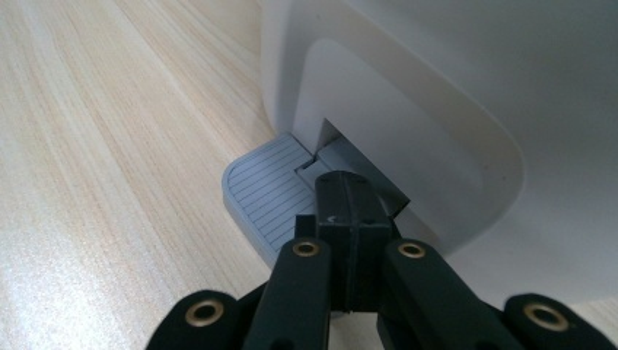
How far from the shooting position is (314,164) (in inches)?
4.91

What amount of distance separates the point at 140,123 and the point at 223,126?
0.03 metres

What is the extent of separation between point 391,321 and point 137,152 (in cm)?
11.0

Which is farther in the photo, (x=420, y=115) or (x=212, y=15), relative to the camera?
(x=212, y=15)

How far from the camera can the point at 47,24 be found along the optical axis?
15.5cm

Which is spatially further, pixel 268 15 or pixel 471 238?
pixel 268 15

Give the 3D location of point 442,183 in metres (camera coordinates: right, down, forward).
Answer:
(0.035, 0.002, 0.082)

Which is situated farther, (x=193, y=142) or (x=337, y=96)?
(x=193, y=142)

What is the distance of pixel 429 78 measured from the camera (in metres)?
0.07

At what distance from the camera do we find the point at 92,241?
103 millimetres

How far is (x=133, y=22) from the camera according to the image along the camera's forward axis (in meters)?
0.17

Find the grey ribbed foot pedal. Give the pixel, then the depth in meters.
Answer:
[264, 193], 0.114 meters

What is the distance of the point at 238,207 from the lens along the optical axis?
11.0cm

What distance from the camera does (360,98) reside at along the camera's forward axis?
9.0 cm

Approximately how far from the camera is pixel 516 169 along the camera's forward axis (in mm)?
62

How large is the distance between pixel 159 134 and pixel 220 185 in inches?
1.40

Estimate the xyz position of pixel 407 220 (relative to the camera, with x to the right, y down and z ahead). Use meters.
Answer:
(0.027, 0.013, 0.087)

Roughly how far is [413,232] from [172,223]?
81 mm
